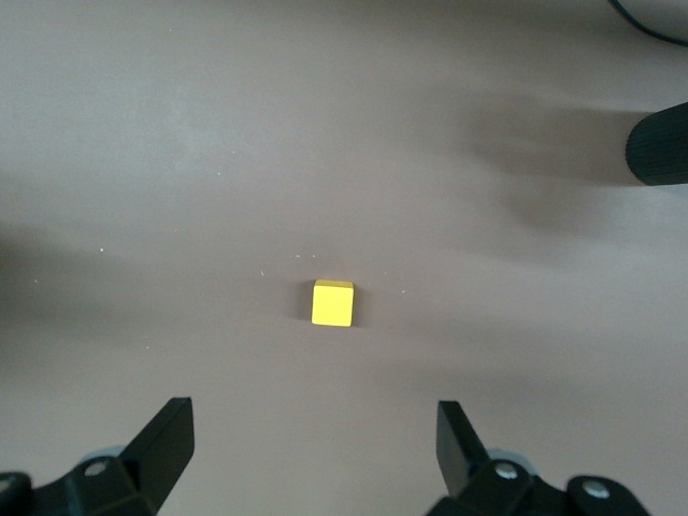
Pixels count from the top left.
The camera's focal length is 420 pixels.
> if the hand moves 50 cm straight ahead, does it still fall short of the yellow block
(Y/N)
N
